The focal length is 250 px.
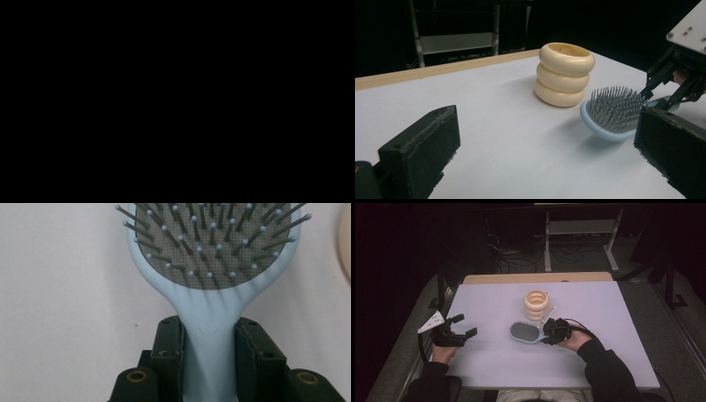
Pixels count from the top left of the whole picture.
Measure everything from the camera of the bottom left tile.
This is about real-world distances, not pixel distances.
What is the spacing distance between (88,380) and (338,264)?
164 mm

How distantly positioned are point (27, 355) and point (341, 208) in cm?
21.3

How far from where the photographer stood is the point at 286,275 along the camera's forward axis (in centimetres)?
15.3

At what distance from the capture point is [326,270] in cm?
15.5

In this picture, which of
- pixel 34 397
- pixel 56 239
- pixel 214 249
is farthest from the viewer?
pixel 56 239

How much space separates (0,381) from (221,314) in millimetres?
125

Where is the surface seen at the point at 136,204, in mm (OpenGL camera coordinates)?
(-13, 33, -86)

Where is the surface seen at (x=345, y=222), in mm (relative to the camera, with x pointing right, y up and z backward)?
(101, 48, -149)

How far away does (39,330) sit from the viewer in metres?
0.140

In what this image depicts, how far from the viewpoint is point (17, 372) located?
13.4cm

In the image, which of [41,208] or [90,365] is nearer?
[90,365]

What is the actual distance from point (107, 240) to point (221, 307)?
4.00 inches

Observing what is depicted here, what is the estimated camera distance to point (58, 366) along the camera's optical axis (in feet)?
0.443

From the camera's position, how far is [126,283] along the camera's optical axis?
148mm

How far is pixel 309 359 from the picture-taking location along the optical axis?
0.459 feet

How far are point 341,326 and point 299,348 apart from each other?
0.030 meters

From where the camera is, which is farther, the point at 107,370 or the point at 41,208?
the point at 41,208

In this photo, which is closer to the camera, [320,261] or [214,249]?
[214,249]

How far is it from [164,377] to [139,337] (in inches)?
3.09

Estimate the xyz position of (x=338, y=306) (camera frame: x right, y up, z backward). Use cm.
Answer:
(9.9, -0.2, -14.9)

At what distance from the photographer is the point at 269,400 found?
0.209ft

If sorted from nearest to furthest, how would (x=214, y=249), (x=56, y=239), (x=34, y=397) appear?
(x=214, y=249)
(x=34, y=397)
(x=56, y=239)

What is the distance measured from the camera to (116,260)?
152 millimetres
